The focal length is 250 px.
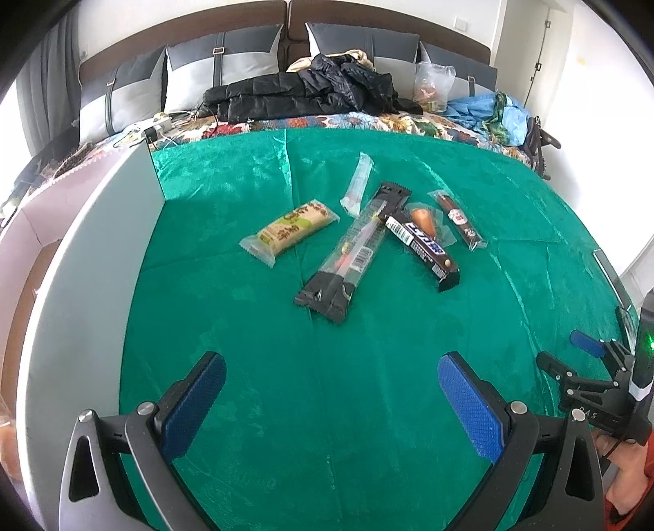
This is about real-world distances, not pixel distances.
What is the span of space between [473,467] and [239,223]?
0.321 m

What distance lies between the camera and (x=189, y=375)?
8.2 cm

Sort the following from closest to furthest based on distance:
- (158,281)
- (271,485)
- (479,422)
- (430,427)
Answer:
(479,422), (271,485), (430,427), (158,281)

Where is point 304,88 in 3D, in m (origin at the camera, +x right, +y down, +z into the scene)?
(-0.097, -0.702, 0.724)

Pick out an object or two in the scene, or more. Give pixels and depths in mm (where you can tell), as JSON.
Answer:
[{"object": "shiny green cloth", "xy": [327, 388], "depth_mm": 166}, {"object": "box", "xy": [82, 253]}, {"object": "orange-red sleeve", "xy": [648, 469]}]

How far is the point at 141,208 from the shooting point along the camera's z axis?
0.732 feet

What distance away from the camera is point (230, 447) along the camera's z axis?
133mm

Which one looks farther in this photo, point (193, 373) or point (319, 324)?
point (319, 324)

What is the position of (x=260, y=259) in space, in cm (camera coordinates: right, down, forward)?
(-6.6, -1.9, 22.9)

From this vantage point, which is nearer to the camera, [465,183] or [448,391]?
[448,391]

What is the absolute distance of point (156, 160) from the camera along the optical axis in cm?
36.0

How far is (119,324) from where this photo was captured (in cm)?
16.3

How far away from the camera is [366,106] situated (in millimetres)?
747

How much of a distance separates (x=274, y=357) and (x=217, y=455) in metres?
0.087

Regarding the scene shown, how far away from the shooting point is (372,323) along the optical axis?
20.0 centimetres

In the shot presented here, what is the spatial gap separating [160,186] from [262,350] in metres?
0.264

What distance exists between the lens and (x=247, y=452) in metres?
0.132

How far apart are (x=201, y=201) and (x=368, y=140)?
322mm
